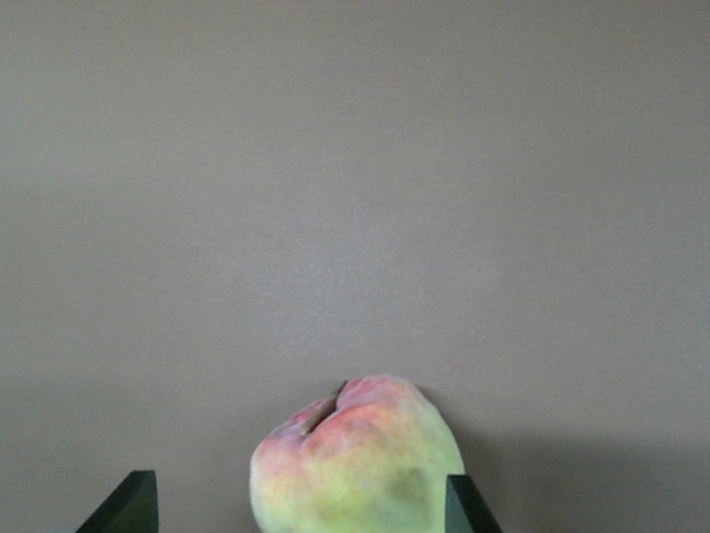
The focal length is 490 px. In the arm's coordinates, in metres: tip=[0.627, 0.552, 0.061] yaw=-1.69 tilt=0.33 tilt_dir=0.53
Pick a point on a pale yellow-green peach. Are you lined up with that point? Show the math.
Pale yellow-green peach: at (355, 481)
Going straight down, the gripper lands at: (305, 485)
Gap right in the picture ≈ 0.018 m
Gap up in the picture ≈ 0.003 m
Picture right, in the arm's axes = (cos(yaw), sin(yaw)) = (cos(-1.69), sin(-1.69)) = (-0.119, -0.993)
Picture up, in the arm's axes = (-sin(yaw), cos(yaw)) = (0.993, -0.119)
Move = gap right · picture right + gap up · picture up = 0.018 · (-0.119, -0.993) + 0.003 · (0.993, -0.119) = (0.001, -0.018) m
Target = tip + move = (0.627, 0.552) + (0.001, -0.018) = (0.628, 0.534) m
Length of the move = √(0.001² + (-0.018)²) = 0.018 m
Lined up (within 0.02 m)? 0.018 < 0.02, so yes
